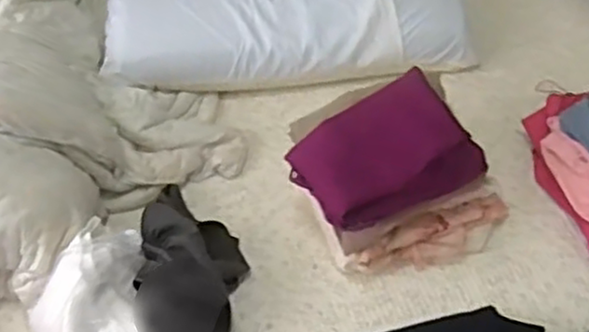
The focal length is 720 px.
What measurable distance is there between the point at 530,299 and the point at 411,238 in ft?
0.649

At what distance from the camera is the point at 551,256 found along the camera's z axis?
1112mm

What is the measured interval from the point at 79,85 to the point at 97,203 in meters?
0.197

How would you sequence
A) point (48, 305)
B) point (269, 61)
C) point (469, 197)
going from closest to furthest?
point (48, 305), point (469, 197), point (269, 61)

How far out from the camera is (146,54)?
4.159 ft

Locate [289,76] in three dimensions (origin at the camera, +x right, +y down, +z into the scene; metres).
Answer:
(-0.008, -0.159, 1.271)

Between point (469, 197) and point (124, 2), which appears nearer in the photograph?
point (469, 197)

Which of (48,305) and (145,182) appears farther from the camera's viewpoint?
(145,182)

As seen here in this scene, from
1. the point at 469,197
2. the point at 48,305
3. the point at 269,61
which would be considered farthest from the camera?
the point at 269,61

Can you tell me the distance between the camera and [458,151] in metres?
0.988

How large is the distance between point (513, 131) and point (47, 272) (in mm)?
775

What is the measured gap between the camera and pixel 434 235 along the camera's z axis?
41.55 inches

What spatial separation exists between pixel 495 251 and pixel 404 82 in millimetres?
299

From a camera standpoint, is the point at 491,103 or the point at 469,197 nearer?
the point at 469,197

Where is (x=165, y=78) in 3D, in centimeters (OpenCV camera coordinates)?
(-22.5, -15.4, 127.5)

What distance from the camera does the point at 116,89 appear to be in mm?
1218

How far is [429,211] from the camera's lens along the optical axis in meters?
1.046

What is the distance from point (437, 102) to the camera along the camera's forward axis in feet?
3.408

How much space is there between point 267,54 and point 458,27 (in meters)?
0.353

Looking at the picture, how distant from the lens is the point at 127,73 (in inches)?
49.63

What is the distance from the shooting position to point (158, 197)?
1118 mm

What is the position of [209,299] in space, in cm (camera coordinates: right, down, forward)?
(-11.4, 18.0, 99.6)

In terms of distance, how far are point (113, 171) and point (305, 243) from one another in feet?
1.036
